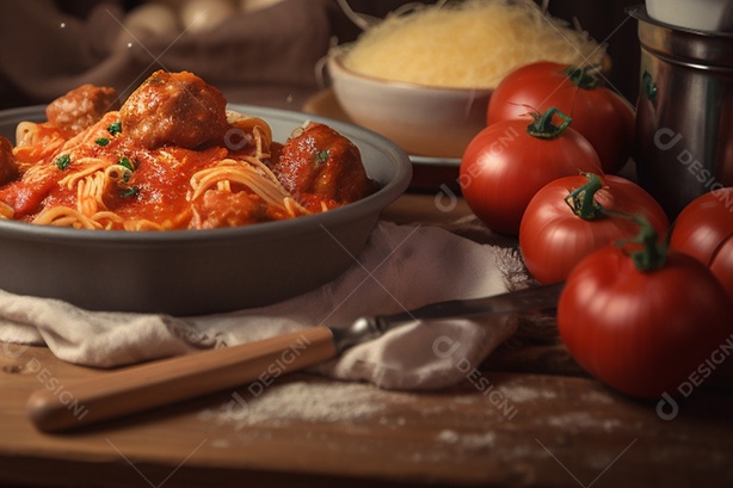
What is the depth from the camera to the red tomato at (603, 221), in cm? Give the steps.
Opposite edges: (521, 259), (658, 203)
True size parallel to the image plane ≈ 6.9 cm
Apparent size = sqrt((658 - 521)^2 + (259 - 203)^2) = 148 px
Focal length ≈ 1750 px
Depth = focal length * true size / apparent size = 1750 * 6.9 / 148 = 81.6 cm
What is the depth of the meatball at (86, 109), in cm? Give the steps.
Opposite edges: (50, 125), (115, 89)
True size parallel to the image plane ≈ 3.9 cm
Apparent size = sqrt((115 - 50)^2 + (125 - 89)^2) = 74 px
Depth = focal length * true size / apparent size = 1750 * 3.9 / 74 = 92.2 cm
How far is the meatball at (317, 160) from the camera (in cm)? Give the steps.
Opposite edges: (274, 166), (364, 166)
True size parallel to the image plane ≈ 4.3 cm
Apparent size = 364 - 274 = 90 px
Depth = focal length * true size / apparent size = 1750 * 4.3 / 90 = 83.6 cm
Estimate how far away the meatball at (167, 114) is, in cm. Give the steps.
Opposite edges: (119, 111), (226, 111)
True size parallel to the image plane ≈ 5.2 cm
Apparent size = 226 - 119 = 107 px
Depth = focal length * true size / apparent size = 1750 * 5.2 / 107 = 85.0 cm
